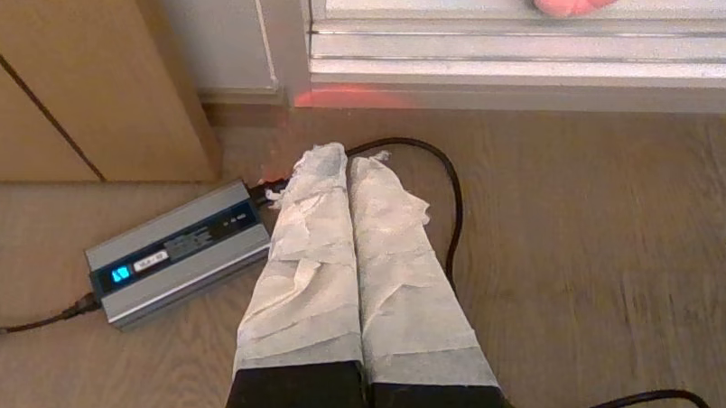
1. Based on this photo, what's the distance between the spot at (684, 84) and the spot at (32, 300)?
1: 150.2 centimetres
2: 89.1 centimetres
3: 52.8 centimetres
2: 89.1 centimetres
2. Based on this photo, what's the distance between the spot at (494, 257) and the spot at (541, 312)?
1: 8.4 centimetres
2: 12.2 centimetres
1: 8.4 centimetres
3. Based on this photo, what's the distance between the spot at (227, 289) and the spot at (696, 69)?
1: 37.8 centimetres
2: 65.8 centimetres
2: 65.8 centimetres
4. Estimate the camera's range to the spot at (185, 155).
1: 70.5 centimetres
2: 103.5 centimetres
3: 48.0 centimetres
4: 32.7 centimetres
1: 70.5 centimetres
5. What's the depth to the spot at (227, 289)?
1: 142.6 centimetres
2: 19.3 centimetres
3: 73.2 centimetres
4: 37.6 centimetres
3: 73.2 centimetres
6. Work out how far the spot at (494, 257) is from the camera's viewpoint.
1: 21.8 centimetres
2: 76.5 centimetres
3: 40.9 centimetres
2: 76.5 centimetres
